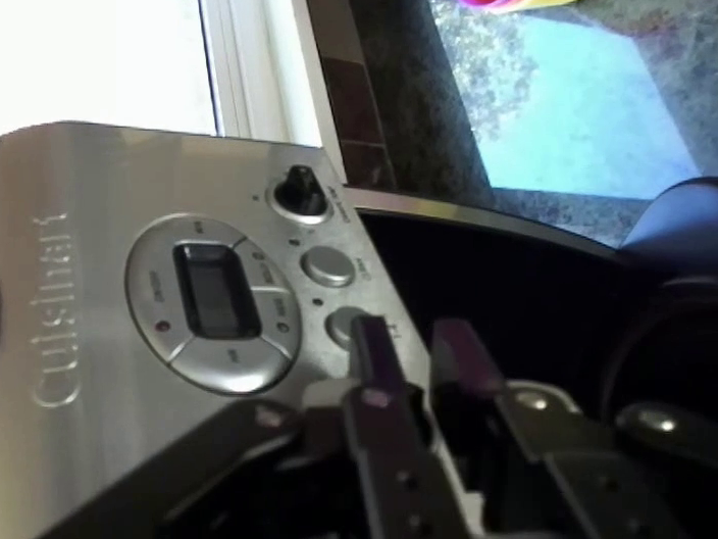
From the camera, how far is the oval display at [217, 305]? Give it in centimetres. Close to 17.3 cm.
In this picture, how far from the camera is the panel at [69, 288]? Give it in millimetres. The camera is 166 mm from the panel at [69, 288].
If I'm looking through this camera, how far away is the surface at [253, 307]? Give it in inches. I'd estimate 6.9 in.
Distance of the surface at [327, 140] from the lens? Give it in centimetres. It's roughly 65.7 cm from the lens.
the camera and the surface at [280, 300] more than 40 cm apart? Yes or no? No.
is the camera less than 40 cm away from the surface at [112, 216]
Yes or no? Yes.
